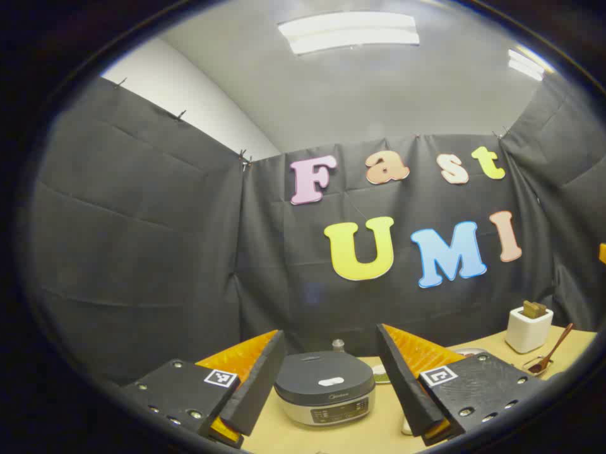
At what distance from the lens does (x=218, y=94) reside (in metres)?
1.647

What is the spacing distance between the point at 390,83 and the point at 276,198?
6.371 ft

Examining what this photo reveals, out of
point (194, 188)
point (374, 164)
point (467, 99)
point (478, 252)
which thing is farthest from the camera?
point (467, 99)

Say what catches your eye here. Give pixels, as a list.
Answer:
- rice cooker [324, 386]

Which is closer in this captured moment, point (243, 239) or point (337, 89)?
point (243, 239)

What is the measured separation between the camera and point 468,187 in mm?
792

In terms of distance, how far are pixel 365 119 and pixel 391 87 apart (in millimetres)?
598

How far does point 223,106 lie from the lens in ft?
5.644

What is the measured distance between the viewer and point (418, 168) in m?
0.937

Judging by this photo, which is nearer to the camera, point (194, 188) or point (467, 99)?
point (194, 188)

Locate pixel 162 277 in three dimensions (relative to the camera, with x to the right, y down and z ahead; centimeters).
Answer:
(-58.3, 22.7, 65.5)

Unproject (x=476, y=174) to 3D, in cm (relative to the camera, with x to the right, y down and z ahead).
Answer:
(97.8, -34.7, 79.5)

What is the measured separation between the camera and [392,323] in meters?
0.723

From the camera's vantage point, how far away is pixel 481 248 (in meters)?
0.668

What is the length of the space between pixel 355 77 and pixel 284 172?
5.309 ft

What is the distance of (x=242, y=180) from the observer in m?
1.311

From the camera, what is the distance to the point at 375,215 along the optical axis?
3.043 ft

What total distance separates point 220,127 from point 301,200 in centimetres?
137.1
